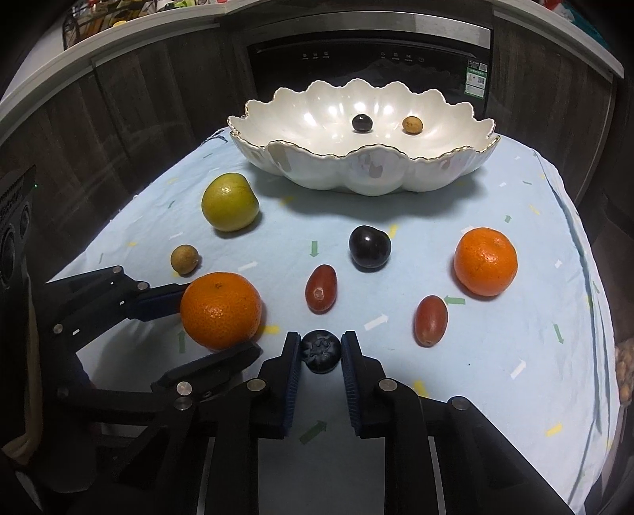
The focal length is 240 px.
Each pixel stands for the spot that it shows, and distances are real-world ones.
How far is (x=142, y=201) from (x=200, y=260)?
181mm

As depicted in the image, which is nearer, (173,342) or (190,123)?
(173,342)

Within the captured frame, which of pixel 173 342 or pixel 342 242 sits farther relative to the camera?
pixel 342 242

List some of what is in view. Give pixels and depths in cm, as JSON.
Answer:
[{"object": "green citrus", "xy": [230, 207], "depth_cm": 16.6}, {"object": "dark plum", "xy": [369, 247], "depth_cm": 14.4}, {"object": "white scalloped bowl", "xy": [357, 174], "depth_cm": 14.8}, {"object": "brown longan", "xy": [412, 124], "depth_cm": 25.9}, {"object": "dark grape", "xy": [361, 123], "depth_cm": 26.8}, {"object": "dark blueberry", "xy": [320, 351], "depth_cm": 11.2}]

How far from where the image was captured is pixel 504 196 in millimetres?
192

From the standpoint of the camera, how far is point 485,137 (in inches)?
6.75

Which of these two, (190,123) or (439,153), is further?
(190,123)

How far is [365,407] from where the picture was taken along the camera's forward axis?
71mm

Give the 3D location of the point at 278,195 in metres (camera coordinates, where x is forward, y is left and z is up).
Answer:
(0.216, 0.039, 0.070)

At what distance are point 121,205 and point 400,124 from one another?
54.2cm

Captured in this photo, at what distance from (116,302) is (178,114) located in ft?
1.746

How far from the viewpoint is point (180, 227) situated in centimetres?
20.6

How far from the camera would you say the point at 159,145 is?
15.76 inches

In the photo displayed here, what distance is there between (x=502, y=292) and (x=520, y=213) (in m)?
0.113

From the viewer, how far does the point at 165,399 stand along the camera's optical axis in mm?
72

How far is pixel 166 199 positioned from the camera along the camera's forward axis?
0.800ft

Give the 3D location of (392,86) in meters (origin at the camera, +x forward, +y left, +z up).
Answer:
(0.278, -0.107, 0.278)

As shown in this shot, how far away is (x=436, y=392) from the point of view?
0.341 ft
